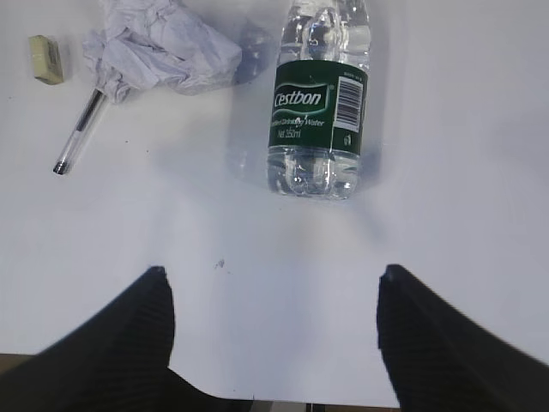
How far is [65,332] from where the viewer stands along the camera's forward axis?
33.3 centimetres

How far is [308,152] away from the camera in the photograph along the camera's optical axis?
0.257 metres

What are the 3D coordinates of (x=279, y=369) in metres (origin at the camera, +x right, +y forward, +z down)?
(0.002, 0.309, 0.131)

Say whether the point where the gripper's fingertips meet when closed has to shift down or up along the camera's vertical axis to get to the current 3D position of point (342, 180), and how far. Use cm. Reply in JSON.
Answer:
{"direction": "up", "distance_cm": 3.1}

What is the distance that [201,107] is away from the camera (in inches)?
12.92

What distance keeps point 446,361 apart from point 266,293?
244mm

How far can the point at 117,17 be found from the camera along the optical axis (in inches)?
11.98

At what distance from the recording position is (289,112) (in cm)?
26.3

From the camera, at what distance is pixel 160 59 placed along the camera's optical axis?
11.47 inches

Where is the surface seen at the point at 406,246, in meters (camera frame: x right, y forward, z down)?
(0.093, 0.302, 0.041)

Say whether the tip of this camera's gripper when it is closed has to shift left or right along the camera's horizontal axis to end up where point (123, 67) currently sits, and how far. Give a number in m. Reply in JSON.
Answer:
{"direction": "left", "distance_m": 0.096}

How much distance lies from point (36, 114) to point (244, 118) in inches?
6.78

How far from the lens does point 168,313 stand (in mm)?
114

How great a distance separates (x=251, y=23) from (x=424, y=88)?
0.139 meters

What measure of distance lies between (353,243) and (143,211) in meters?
0.163

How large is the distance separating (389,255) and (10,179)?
30.5 cm

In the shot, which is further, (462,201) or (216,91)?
(216,91)

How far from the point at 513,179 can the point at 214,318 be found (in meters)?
0.236

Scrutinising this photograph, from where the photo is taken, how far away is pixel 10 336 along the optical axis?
33.9 cm

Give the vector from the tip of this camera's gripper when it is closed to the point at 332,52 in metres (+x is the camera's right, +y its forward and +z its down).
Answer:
(0.036, 0.139, -0.110)

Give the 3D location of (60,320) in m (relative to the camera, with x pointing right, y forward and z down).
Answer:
(-0.170, 0.334, 0.103)

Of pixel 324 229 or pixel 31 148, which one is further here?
pixel 31 148

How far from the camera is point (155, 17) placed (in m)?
0.286

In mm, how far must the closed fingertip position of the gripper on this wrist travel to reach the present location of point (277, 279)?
196

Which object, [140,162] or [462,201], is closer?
[462,201]
